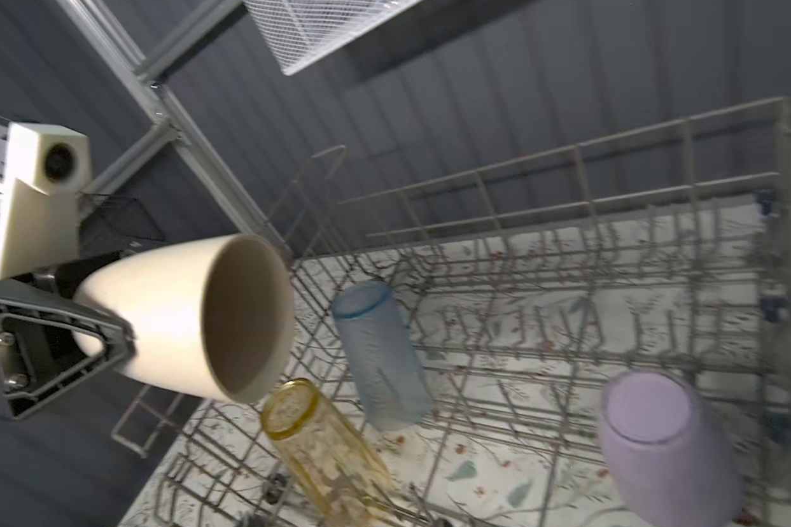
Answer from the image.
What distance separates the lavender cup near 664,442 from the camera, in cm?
Around 23.9 cm.
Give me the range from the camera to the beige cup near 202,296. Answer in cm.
About 18.1 cm.
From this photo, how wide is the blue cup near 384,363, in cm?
Approximately 7.0 cm.
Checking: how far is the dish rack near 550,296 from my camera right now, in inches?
21.1 in from the camera.
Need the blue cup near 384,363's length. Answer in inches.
Around 6.0 in long.
